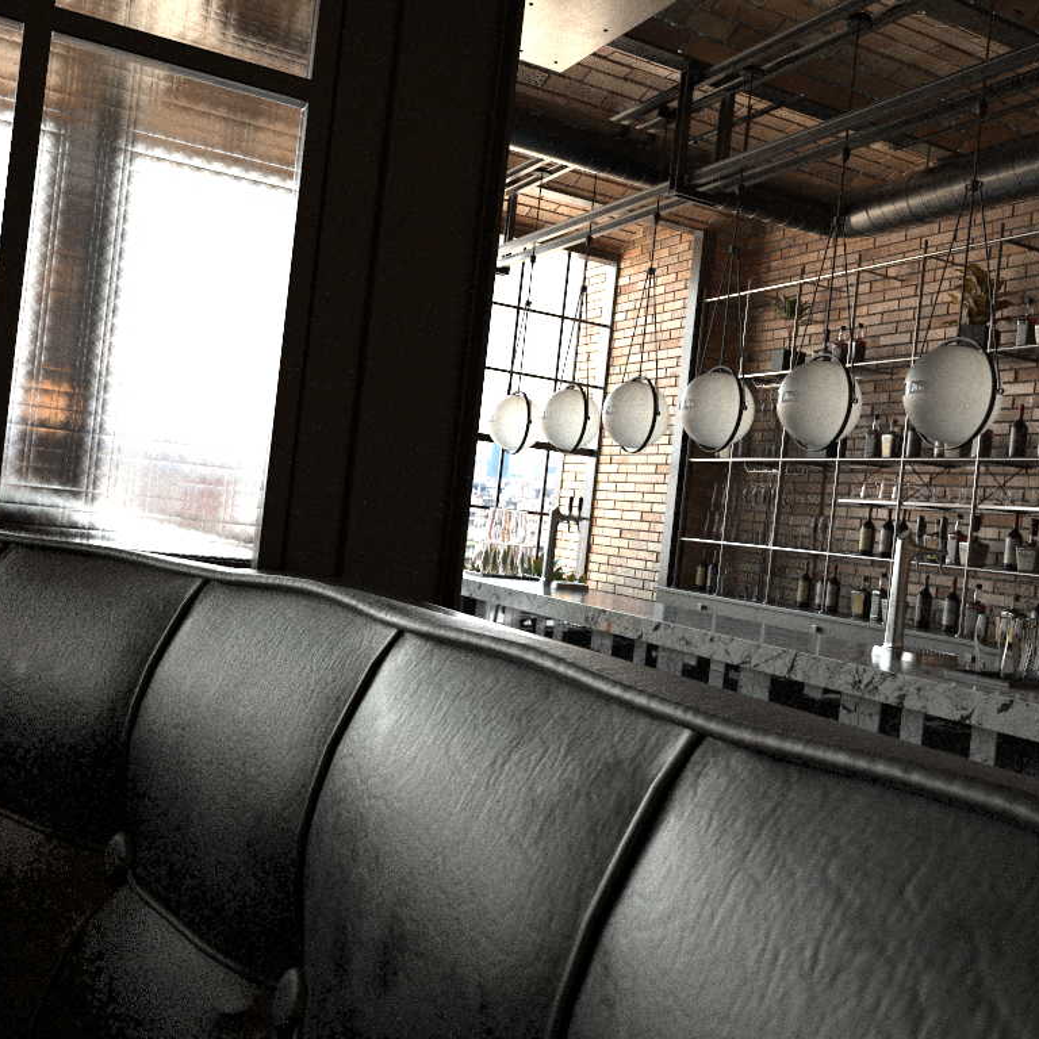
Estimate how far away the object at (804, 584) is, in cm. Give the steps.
Opposite edges: (809, 564), (805, 610)
Actual size ~ 28.8 cm
Size in the image = sqrt((809 - 805)**2 + (610 - 564)**2) = 46 px
Focal length ~ 1200 px
Depth = focal length * actual size / size in the image = 1200 * 28.8 / 46 = 751.3 cm
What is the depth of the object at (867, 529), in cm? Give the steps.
Opposite edges: (869, 509), (868, 555)
Actual size ~ 27.6 cm
Size in the image = sqrt((869 - 868)**2 + (555 - 509)**2) = 46 px
Depth = focal length * actual size / size in the image = 1200 * 27.6 / 46 = 720.0 cm
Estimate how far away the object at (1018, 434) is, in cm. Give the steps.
Opposite edges: (1021, 404), (1017, 459)
Actual size ~ 28.6 cm
Size in the image = sqrt((1021 - 1017)**2 + (459 - 404)**2) = 55 px
Depth = focal length * actual size / size in the image = 1200 * 28.6 / 55 = 624.0 cm
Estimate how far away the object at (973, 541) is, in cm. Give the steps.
Opposite edges: (975, 516), (974, 568)
Actual size ~ 27.6 cm
Size in the image = sqrt((975 - 974)**2 + (568 - 516)**2) = 52 px
Depth = focal length * actual size / size in the image = 1200 * 27.6 / 52 = 636.9 cm
